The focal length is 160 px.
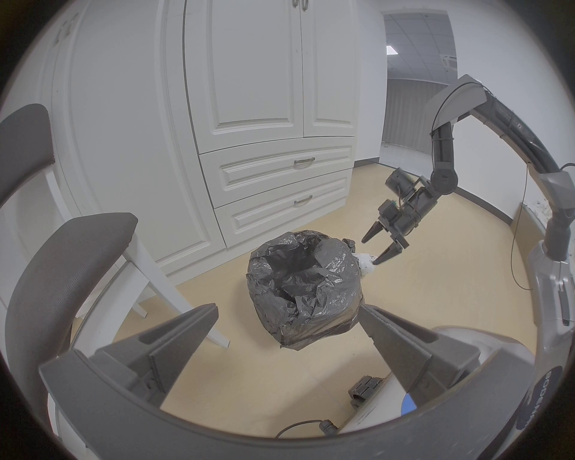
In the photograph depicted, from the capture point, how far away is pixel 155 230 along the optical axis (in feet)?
1.31

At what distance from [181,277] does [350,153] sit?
103.3 cm

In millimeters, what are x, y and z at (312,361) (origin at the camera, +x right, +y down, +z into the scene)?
(70, 358, 340)

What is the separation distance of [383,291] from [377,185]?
46.64 inches

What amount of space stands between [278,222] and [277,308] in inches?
19.64

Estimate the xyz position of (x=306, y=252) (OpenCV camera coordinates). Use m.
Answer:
(0.049, 0.055, 0.387)

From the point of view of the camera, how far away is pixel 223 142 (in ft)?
1.34

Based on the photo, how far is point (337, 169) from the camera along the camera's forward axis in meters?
0.78

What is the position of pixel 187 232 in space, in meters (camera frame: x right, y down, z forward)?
(-0.339, 0.006, 0.472)

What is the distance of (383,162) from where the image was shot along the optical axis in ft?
7.13

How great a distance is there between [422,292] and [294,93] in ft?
2.93

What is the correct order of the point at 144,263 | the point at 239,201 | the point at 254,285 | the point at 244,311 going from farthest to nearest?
the point at 239,201, the point at 244,311, the point at 254,285, the point at 144,263

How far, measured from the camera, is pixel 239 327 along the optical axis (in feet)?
1.41

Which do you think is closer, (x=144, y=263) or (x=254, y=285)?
(x=144, y=263)

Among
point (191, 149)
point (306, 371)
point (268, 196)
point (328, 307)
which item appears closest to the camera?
point (328, 307)

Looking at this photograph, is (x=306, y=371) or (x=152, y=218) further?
(x=152, y=218)

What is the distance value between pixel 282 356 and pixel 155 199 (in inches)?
22.69

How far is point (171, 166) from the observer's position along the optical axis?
13.82 inches

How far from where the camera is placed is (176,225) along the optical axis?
439mm

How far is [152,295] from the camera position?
1.594 ft

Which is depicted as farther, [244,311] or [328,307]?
[244,311]

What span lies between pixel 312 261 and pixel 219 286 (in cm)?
39.8

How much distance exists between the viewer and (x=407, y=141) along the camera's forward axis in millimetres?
3961
